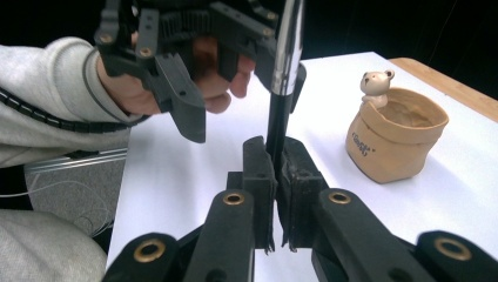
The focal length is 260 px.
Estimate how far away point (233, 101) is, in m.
0.41
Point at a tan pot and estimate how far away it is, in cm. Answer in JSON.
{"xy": [395, 132], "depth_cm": 23.1}
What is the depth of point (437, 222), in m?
0.24
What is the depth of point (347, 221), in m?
0.06
